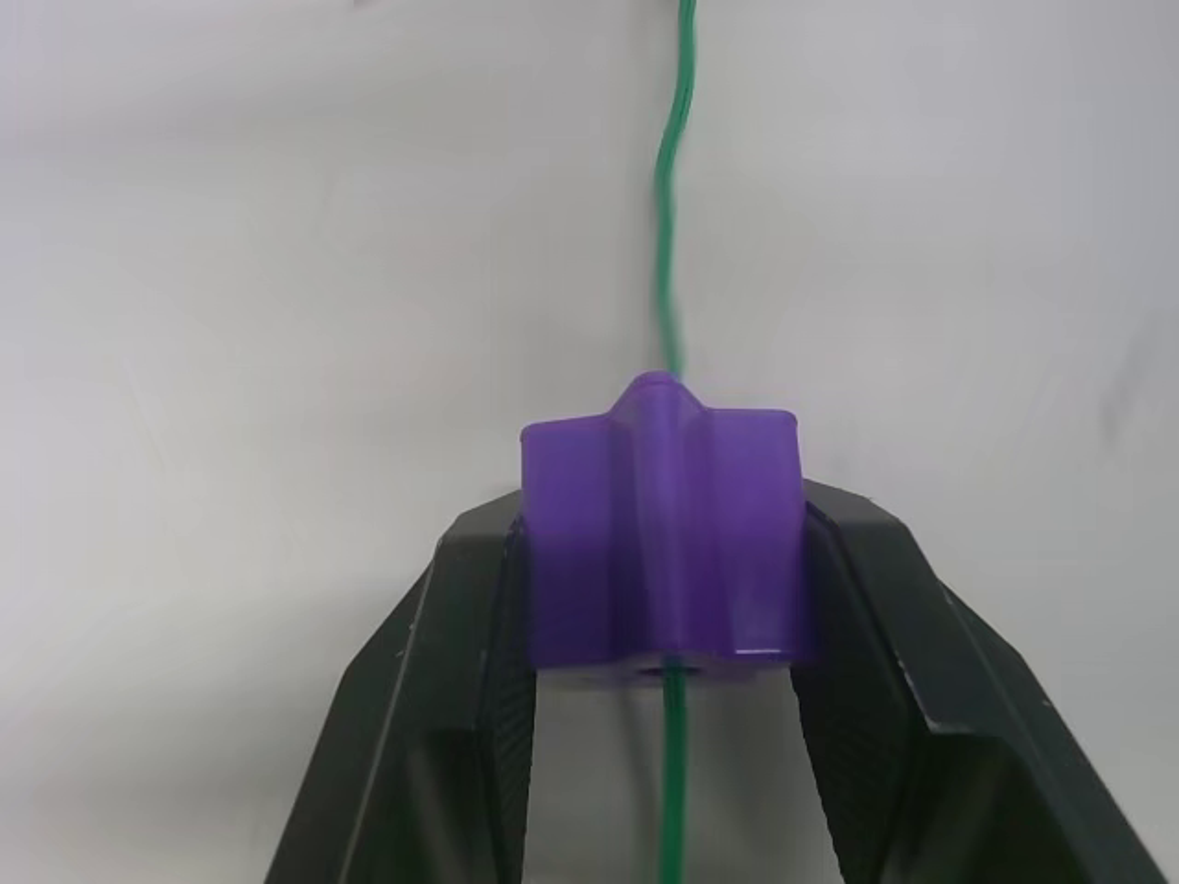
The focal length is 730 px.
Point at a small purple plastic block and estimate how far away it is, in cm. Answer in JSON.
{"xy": [665, 505], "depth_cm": 7.4}
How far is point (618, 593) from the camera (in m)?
0.077
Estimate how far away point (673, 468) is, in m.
0.076
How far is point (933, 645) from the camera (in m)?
0.062
